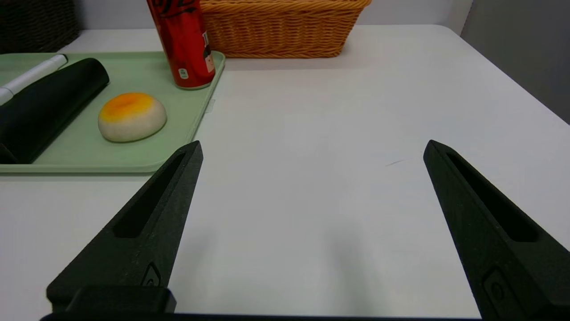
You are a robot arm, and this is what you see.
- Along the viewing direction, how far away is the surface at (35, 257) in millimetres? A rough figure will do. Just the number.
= 202
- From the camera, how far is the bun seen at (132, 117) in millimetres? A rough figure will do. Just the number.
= 282
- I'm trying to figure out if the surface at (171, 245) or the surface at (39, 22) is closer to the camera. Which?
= surface at (171, 245)
